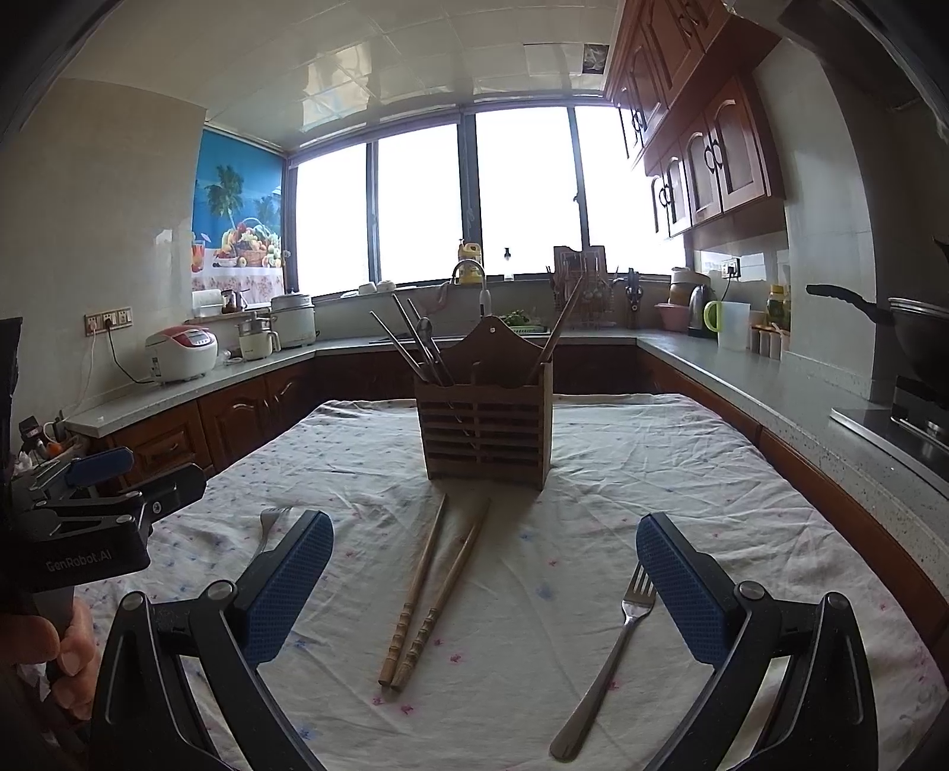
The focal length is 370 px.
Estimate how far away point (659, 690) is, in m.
0.144
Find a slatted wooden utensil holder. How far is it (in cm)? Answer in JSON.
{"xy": [479, 432], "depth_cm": 40.3}
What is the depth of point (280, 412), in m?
1.367
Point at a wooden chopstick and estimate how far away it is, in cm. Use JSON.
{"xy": [436, 608], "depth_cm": 23.1}
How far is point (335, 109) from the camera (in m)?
1.583
